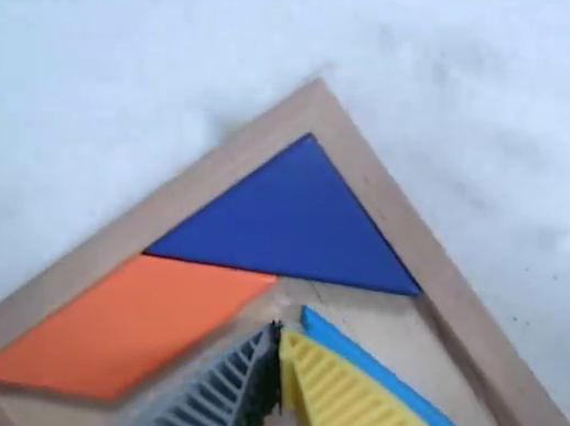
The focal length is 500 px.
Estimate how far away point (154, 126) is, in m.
0.132
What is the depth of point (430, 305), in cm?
12.8
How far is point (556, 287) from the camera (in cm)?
13.3
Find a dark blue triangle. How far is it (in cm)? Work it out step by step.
Position in the image: (293, 221)
Edges: (282, 274), (304, 137)
Size in pixels = sqrt((304 - 282)^2 + (274 - 137)^2) = 139 px
Actual size: about 3.5 cm
Depth = focal length * actual size / size in pixels = 500 * 3.5 / 139 = 12.6 cm
